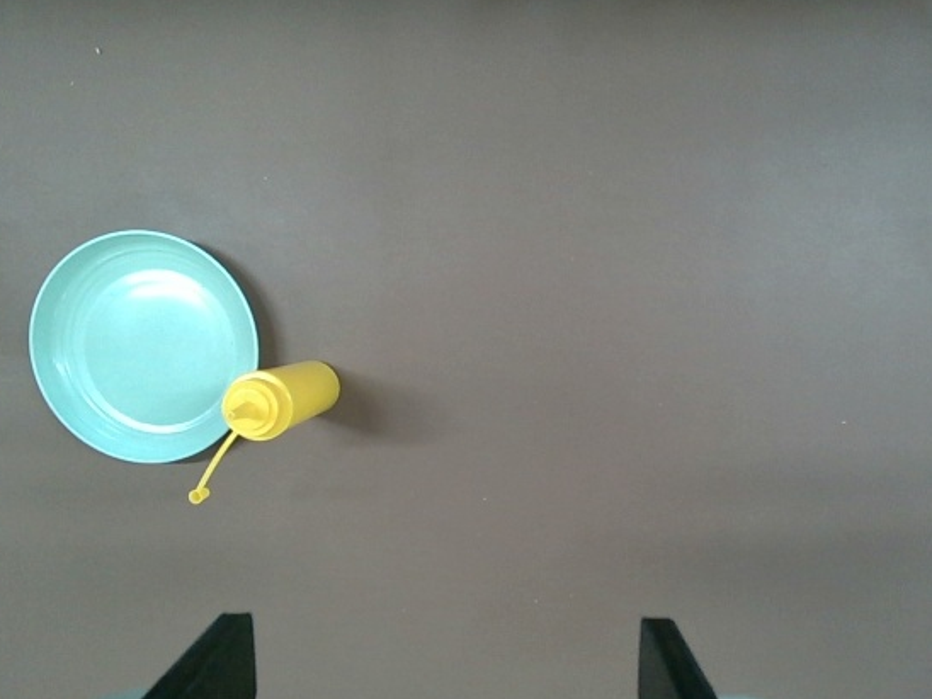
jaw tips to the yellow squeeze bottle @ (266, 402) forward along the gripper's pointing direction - 27.4 cm
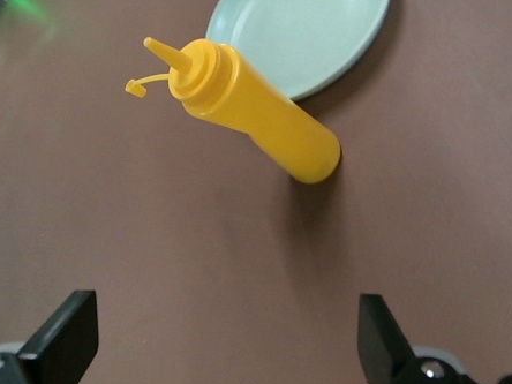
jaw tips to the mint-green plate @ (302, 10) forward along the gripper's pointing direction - 28.1 cm
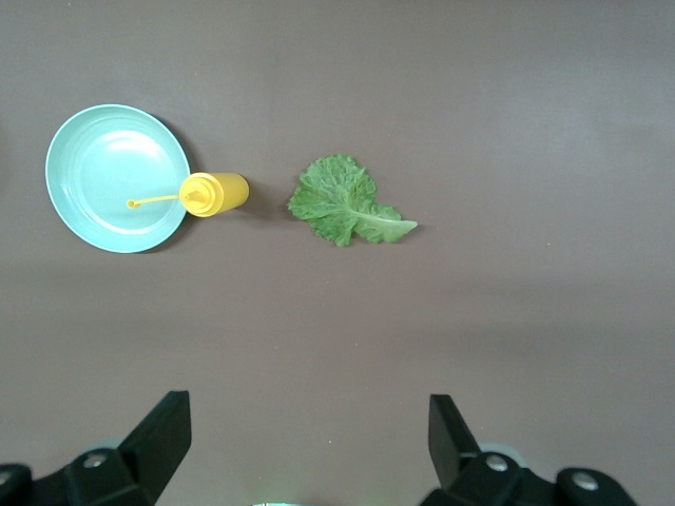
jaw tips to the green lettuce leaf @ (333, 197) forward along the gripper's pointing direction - 41.0 cm
